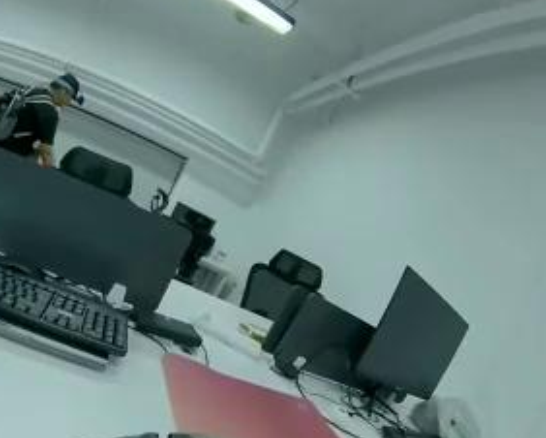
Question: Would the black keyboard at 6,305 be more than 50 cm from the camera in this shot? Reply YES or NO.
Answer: NO.

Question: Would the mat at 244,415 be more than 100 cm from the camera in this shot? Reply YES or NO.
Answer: NO.

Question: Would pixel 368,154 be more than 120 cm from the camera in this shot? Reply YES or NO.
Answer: YES.

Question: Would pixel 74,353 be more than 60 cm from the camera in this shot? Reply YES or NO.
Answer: NO.

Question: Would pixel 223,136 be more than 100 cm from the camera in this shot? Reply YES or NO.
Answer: YES.

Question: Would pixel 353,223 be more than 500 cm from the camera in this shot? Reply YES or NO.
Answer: NO.

